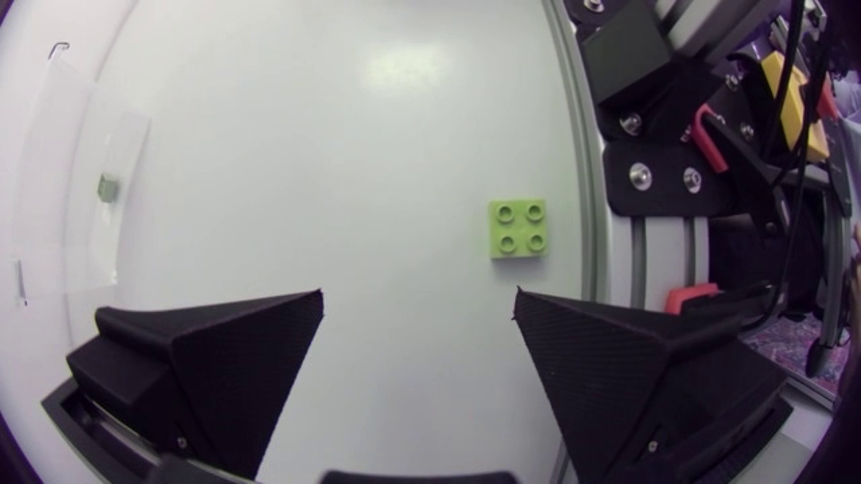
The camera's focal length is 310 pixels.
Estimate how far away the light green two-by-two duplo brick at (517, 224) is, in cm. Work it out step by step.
Actual size ~ 3.2 cm
Opposite edges: (516, 199), (519, 257)
Size in the image = sqrt((519 - 516)**2 + (257 - 199)**2) = 58 px
Depth = focal length * actual size / size in the image = 310 * 3.2 / 58 = 17.1 cm
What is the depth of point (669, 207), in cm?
12.1
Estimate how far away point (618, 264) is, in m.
0.13
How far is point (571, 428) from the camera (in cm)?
6.2
